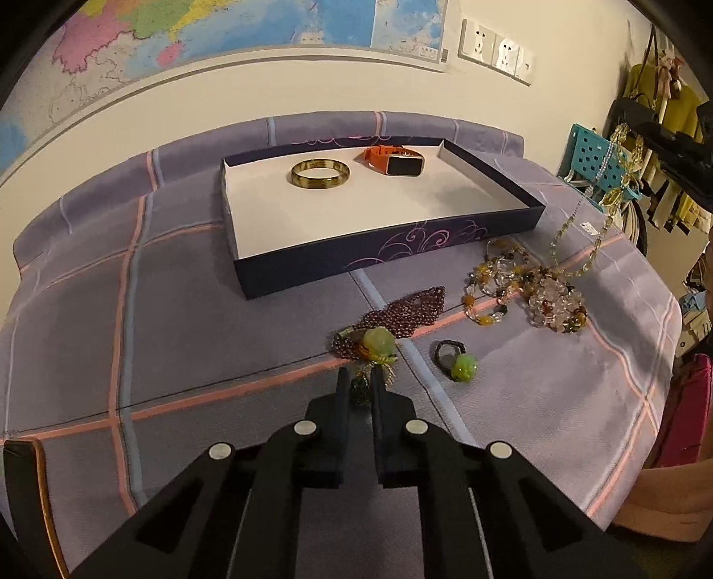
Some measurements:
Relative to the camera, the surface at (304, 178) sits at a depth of 23.9 cm.
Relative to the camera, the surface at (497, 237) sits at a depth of 22.6 cm.
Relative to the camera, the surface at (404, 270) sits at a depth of 18.6 cm.
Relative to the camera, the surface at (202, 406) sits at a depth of 11.4 cm.
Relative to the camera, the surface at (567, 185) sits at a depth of 39.2 cm.
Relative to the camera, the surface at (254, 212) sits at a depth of 21.6 cm.
